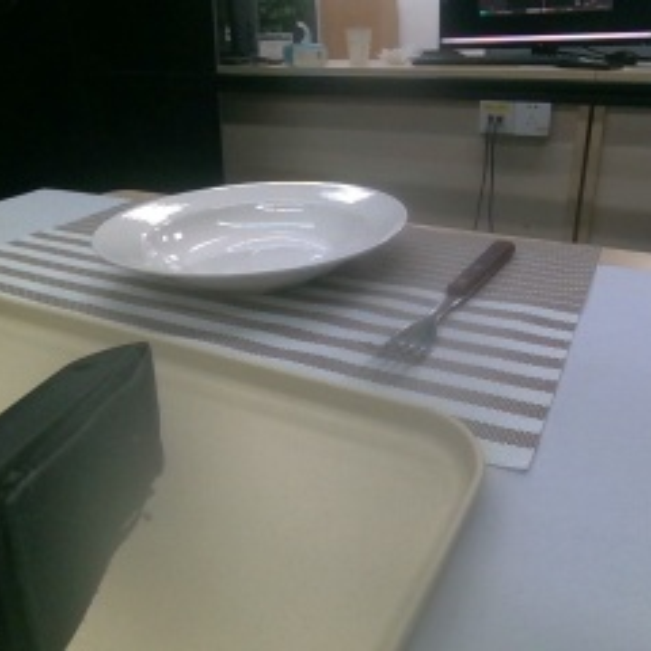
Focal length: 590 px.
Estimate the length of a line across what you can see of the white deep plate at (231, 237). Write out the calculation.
Actual size ≈ 19.8 cm
Opposite edges: (96, 235), (394, 235)
Apparent size = 394 − 96 = 298 px
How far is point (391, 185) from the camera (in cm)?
158.7
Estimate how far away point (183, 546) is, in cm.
19.0
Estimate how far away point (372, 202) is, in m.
0.449
